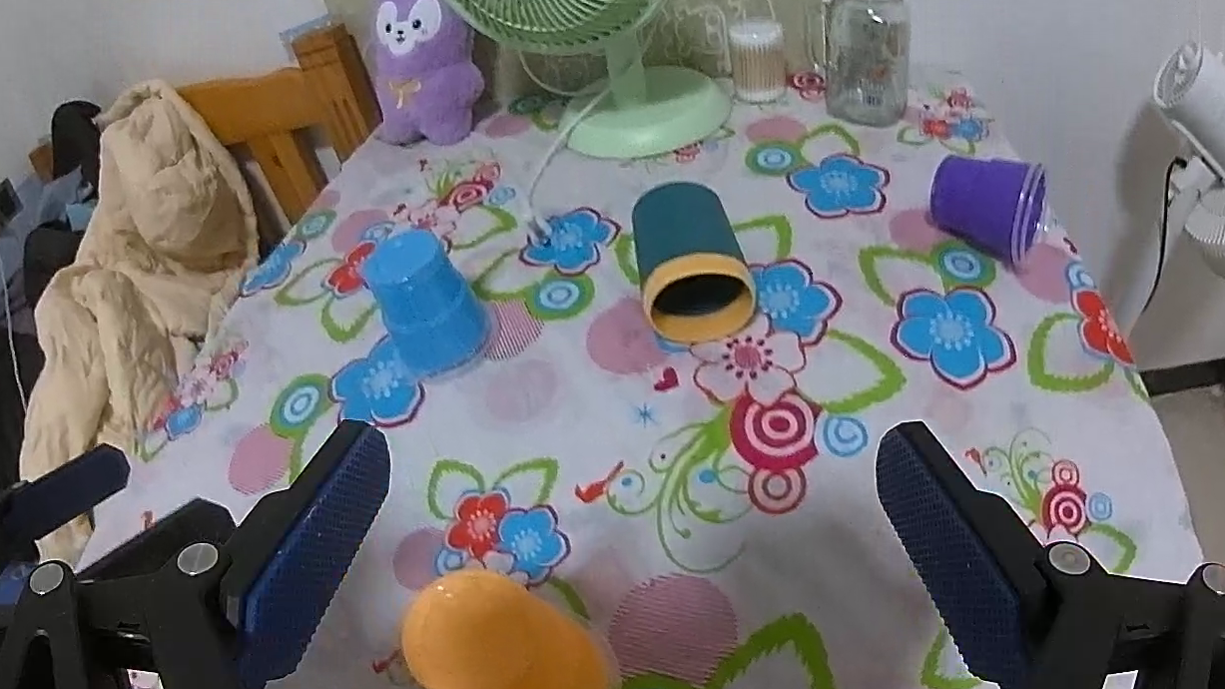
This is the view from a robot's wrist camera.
From the viewpoint of someone standing in front of the camera but facing toward the lens, on which side, left or right, does the purple plush toy at (427, 83) sit relative to the purple cup at (982, 200)?
=> right
Suppose someone mistakenly exchanged the positions of the purple plush toy at (427, 83) and the purple cup at (982, 200). Would the purple plush toy at (427, 83) end up on the left or right of the purple cup at (982, 200) from this camera's view?
=> right
Which side of the small jar at (866, 33), left or right from the camera's view, can a gripper come in from sideways with no risk of bumping the blue cup at (433, 318)?
=> right
Would the blue cup at (433, 318) need a longer hook than the purple plush toy at (427, 83) to pull it in to the camera?
=> no
Right or left: which direction should I push the small jar at (866, 33) to close its gap with the photo's centre line?
=> left
If the arm drove the camera straight at either of the purple cup at (982, 200) or the purple plush toy at (427, 83) at the same speed, which would leave less time to stop before impact?
=> the purple cup
